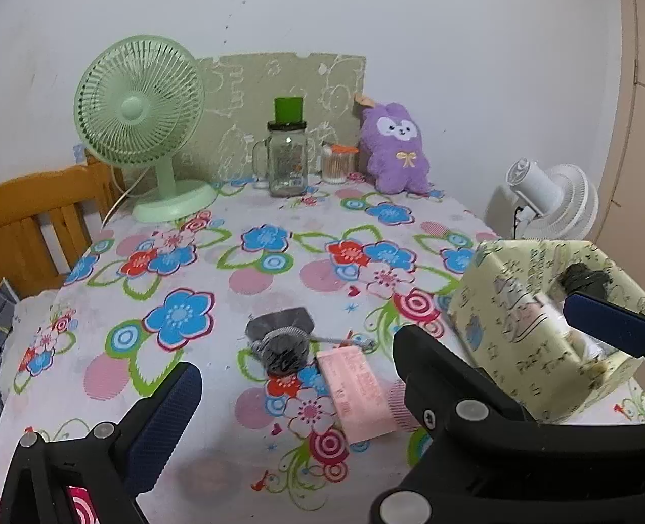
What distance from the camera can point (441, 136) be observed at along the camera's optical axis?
2.370 ft

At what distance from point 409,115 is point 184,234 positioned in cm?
54.1

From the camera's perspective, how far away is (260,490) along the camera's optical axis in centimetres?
16.8

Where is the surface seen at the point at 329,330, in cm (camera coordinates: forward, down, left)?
(30.0, 6.7, -0.6)

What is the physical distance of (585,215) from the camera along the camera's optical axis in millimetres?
577

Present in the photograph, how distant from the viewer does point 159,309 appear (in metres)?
0.32

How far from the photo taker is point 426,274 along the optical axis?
0.38 metres

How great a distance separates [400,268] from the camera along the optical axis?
0.39 m

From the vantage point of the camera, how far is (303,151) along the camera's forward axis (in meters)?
0.54

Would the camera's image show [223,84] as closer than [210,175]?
Yes

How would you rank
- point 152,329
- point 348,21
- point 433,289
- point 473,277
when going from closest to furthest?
point 473,277, point 152,329, point 433,289, point 348,21

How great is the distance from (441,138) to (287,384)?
2.382ft

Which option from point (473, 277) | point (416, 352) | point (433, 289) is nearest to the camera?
point (416, 352)

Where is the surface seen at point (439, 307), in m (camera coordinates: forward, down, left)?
(0.330, 0.050, -0.131)

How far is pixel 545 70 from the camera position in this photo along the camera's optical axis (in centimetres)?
63.6

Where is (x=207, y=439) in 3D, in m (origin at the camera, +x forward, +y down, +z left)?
(0.198, 0.134, 0.089)

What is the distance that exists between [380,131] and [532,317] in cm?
52.1

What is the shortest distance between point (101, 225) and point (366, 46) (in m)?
0.76

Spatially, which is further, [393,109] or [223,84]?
[393,109]

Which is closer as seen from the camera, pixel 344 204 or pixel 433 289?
pixel 433 289

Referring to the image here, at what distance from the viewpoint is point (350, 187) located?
63.7 centimetres

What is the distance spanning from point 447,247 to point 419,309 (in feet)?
0.53

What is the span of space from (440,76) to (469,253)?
0.50 metres
